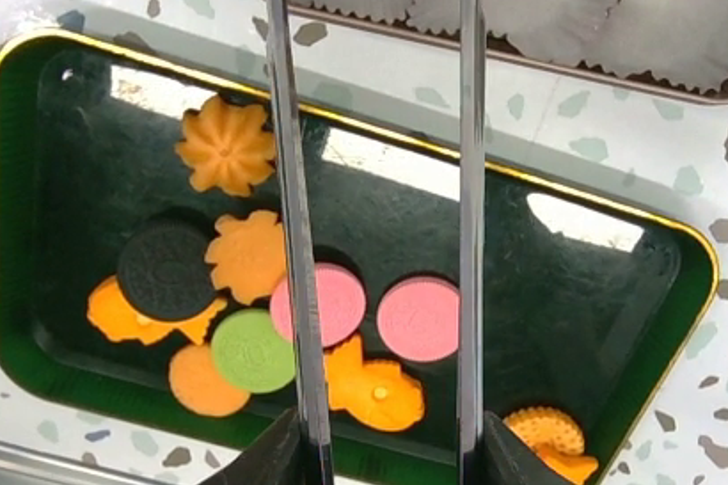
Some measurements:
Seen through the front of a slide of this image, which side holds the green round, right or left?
Left.
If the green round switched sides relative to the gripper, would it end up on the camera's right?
Yes.
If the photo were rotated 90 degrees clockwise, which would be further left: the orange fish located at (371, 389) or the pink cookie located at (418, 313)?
The orange fish.
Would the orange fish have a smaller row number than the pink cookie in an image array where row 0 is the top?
No.
